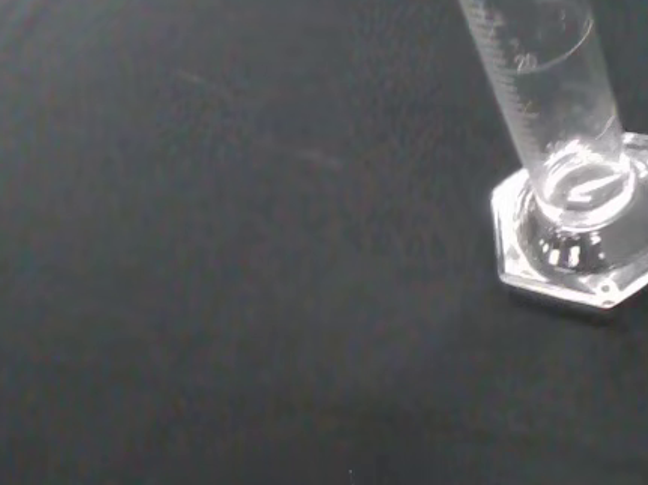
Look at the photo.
The picture puts the spot at pixel (514,448) at a depth of 9.1 inches.
The distance between the lens and the spot at pixel (50,371) is 12.7 inches.
In this photo, of the spot at pixel (638,322) and the spot at pixel (86,225), the more distant one is the spot at pixel (86,225).
